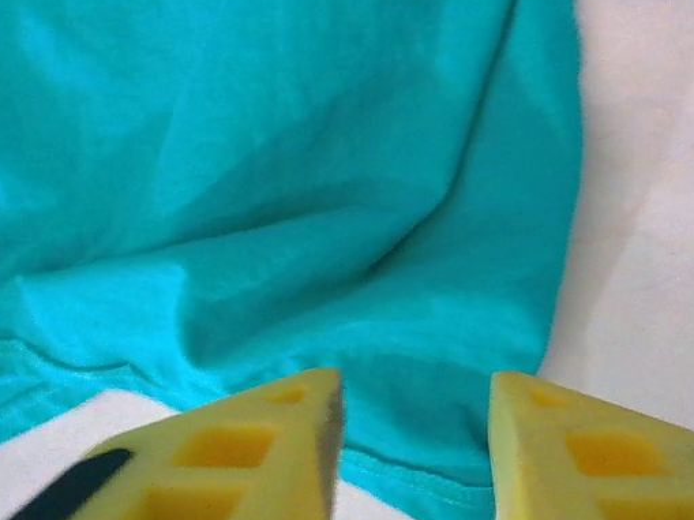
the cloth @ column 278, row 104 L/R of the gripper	left
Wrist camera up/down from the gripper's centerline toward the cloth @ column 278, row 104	up
